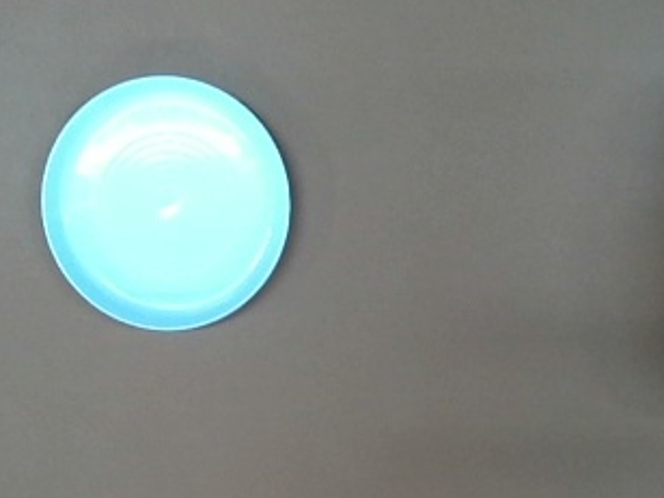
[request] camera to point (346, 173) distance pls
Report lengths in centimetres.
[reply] Its depth is about 63.8 centimeters.
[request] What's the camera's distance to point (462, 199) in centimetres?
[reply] Around 63.8 centimeters.
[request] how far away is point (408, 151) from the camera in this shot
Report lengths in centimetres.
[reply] Approximately 63.7 centimeters.
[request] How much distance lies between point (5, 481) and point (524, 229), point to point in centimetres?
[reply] Around 45.7 centimeters, point to point.
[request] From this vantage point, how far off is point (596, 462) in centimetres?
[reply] Its depth is about 64.7 centimeters.
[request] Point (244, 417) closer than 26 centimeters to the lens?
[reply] No
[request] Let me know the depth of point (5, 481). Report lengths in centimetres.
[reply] 65.0 centimeters, roughly.
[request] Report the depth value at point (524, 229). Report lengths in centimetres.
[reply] Point (524, 229) sits about 63.9 centimeters away.
